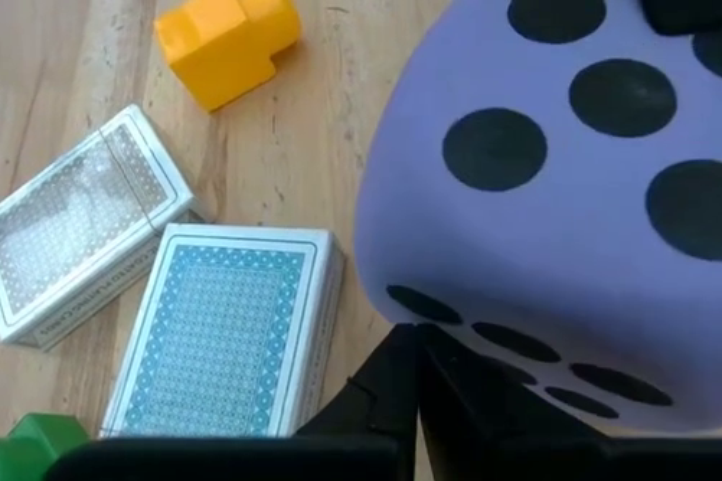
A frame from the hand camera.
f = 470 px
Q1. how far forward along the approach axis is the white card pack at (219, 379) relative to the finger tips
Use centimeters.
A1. 2.6 cm

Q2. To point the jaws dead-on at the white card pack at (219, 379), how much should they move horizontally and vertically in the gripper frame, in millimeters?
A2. 57 mm left, then 29 mm down

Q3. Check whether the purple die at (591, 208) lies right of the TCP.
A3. yes

